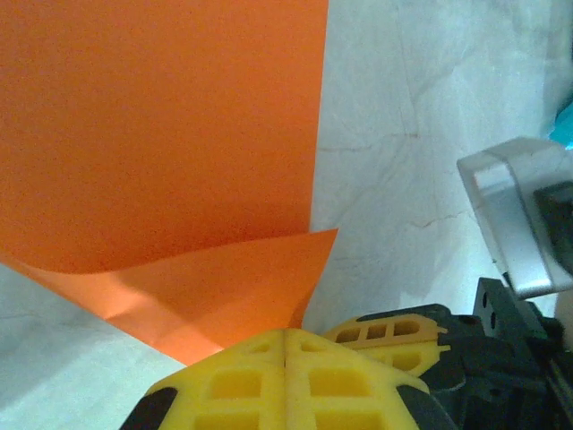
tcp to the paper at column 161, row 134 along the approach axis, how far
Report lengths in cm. 3.0 centimetres.
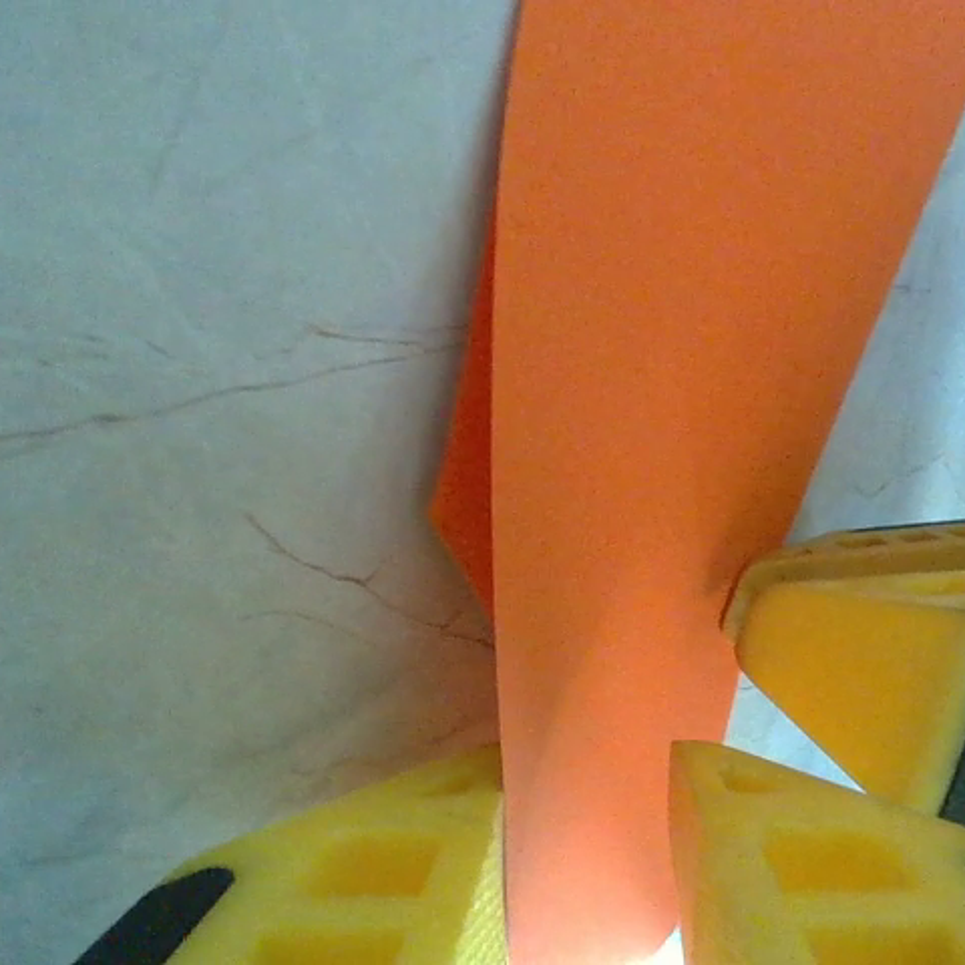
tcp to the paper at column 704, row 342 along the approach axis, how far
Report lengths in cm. 4.0 centimetres.
